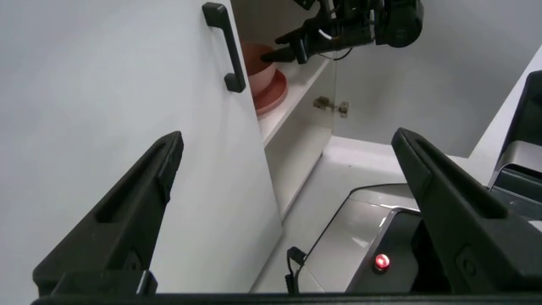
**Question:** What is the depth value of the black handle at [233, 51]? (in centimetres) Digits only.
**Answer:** 29.7

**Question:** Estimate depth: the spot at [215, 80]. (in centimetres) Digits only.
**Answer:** 30.4

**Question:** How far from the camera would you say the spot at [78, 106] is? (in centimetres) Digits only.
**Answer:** 18.7

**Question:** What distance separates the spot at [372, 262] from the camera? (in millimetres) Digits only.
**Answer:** 511

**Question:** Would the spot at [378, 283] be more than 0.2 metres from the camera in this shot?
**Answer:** Yep

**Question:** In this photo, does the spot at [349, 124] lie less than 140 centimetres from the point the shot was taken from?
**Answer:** Yep

